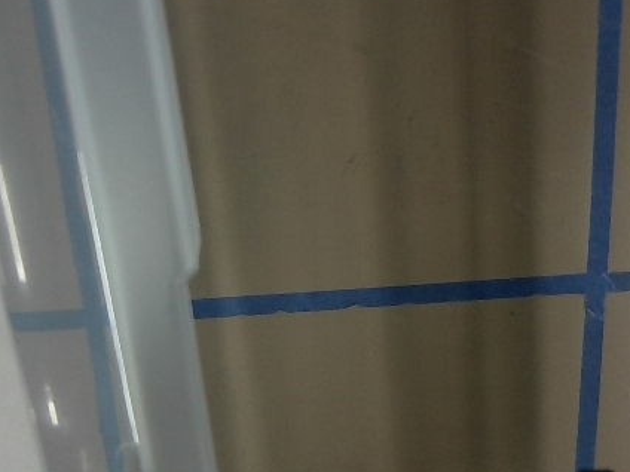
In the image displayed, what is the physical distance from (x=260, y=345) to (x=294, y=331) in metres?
0.02

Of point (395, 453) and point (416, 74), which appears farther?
point (395, 453)

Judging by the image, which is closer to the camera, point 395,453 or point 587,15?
point 587,15

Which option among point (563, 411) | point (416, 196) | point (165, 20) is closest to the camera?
point (165, 20)

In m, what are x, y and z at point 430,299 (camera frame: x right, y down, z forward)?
(0.055, 0.030, 0.328)

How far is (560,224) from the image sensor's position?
0.32 meters

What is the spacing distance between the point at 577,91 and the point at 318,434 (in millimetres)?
203

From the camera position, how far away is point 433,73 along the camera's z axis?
0.30 metres

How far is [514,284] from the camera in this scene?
0.33 m

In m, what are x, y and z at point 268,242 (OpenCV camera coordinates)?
(-0.022, 0.003, 0.317)

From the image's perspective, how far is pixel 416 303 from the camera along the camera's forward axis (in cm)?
32.8

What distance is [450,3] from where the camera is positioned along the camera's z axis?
0.29 meters

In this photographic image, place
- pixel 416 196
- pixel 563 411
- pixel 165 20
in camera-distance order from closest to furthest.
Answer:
pixel 165 20 < pixel 416 196 < pixel 563 411

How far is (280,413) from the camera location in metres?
0.34

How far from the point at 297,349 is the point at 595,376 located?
0.15m

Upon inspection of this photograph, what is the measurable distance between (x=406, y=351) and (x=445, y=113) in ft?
0.38

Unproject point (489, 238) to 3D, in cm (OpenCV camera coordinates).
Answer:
(8.1, 0.1, 32.1)

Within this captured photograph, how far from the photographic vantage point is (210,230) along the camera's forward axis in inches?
12.39

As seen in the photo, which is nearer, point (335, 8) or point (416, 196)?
point (335, 8)

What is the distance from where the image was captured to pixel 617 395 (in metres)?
0.34

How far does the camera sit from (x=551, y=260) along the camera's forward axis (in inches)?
12.78

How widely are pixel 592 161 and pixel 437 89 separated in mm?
78

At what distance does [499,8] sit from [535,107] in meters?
0.05
